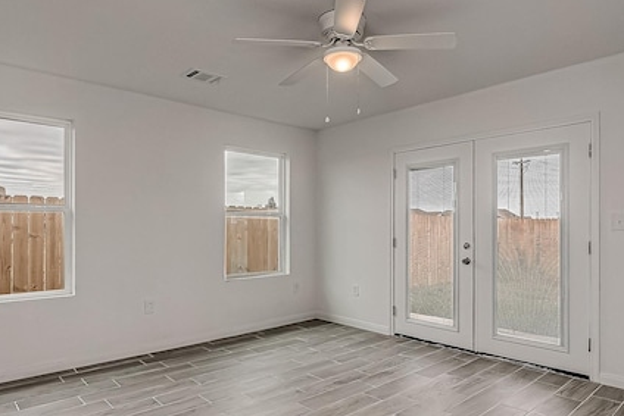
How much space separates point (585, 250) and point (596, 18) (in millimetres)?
1802

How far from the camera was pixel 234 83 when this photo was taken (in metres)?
4.12

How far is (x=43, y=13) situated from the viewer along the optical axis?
9.33 feet

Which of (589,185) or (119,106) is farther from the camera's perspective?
(119,106)

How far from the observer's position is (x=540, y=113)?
3955 millimetres

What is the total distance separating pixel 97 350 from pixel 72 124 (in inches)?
83.5

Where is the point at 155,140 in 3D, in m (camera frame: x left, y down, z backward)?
(1.62, -0.69, -4.57)

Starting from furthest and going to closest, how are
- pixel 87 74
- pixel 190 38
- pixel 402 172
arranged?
pixel 402 172
pixel 87 74
pixel 190 38

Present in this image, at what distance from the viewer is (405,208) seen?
16.5ft

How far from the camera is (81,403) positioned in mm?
3135

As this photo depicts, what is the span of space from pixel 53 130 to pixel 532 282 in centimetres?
457

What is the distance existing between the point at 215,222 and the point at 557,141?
3.52 metres

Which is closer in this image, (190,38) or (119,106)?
(190,38)

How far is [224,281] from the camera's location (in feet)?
16.6

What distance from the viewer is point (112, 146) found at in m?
4.27

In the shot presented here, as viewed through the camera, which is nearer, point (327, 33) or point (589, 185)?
point (327, 33)

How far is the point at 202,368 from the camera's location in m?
3.92

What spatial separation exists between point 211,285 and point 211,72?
2.34 m

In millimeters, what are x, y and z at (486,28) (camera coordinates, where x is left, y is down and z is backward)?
(-1178, -1207, -3027)

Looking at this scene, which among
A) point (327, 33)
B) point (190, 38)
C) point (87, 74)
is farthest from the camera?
point (87, 74)

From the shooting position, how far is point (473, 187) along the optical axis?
14.5 feet

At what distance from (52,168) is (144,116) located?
1001 mm

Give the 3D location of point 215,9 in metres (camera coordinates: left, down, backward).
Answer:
(0.60, -1.22, -2.77)
